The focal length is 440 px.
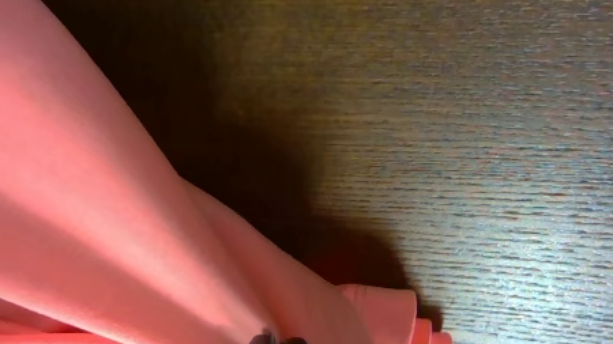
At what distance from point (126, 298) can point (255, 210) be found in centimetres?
4.9

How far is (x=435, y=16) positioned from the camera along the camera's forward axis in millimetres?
114

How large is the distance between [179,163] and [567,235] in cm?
12.1

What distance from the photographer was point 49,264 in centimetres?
12.7

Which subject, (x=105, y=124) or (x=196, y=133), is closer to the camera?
(x=105, y=124)

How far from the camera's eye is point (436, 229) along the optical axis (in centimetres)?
13.9

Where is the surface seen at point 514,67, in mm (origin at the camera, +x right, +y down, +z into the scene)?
(52, -26, 116)

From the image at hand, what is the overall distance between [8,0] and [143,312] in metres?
0.092

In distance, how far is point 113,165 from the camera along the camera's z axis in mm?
117

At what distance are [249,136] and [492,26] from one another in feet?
0.233

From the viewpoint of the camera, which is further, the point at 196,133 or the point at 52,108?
the point at 196,133

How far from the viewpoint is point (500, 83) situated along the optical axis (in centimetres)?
11.8

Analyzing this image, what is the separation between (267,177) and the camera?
5.53 inches

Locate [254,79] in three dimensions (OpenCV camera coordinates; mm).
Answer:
(-15, -26, 127)

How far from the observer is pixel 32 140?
117 millimetres

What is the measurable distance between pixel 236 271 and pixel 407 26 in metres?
0.079

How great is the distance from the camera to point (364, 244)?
146mm

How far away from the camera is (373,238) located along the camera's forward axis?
0.144m

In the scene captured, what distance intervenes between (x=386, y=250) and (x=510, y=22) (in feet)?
0.244

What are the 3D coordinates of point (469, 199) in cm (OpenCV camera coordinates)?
(4.8, 0.8, 13.3)
